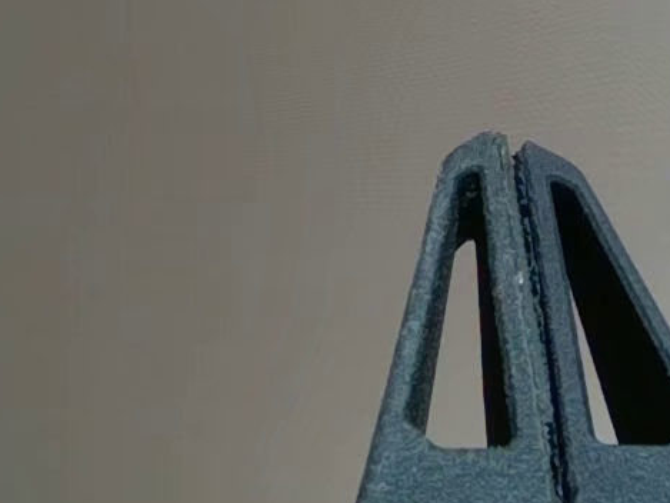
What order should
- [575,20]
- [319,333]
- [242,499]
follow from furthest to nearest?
[242,499] → [319,333] → [575,20]

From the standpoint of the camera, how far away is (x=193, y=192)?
548mm

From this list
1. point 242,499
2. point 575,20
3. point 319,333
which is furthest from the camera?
point 242,499

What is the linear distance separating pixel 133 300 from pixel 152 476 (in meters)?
0.196

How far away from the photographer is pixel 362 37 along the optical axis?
47.2 centimetres

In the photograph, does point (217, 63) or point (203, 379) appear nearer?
point (217, 63)

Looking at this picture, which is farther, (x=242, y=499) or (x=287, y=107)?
(x=242, y=499)

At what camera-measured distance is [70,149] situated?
20.89 inches

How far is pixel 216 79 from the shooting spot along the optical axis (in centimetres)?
49.5

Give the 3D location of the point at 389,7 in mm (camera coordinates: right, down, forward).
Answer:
(27, -123, 460)

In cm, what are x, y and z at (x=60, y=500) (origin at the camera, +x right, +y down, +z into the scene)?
(-21.7, 19.7, 77.4)

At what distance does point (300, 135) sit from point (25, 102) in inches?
5.81

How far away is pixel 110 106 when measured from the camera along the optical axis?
0.510 meters

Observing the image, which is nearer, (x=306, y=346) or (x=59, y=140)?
(x=59, y=140)

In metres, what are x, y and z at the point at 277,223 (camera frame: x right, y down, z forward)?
(-0.034, -0.018, 0.561)

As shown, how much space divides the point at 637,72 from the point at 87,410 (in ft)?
1.476

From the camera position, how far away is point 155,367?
656 millimetres

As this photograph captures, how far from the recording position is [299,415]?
2.259 ft

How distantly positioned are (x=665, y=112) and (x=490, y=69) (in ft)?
0.336

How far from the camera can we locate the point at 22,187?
0.552m

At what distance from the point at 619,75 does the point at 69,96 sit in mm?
294

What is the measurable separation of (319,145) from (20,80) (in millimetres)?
160

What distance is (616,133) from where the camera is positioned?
505mm
